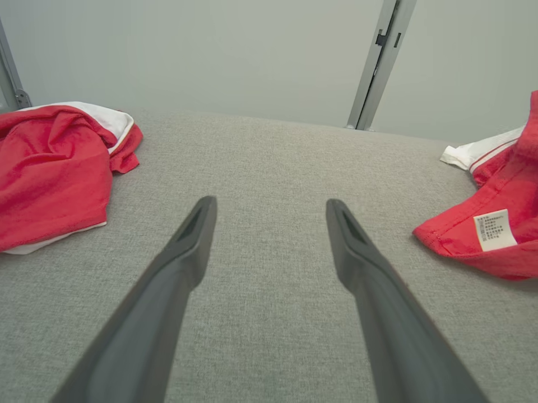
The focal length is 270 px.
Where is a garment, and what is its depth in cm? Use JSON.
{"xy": [24, 163], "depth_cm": 21.6}
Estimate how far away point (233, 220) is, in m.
0.25
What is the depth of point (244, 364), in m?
0.16
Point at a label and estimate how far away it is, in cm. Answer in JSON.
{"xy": [495, 237], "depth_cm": 21.7}
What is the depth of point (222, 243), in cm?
22.6
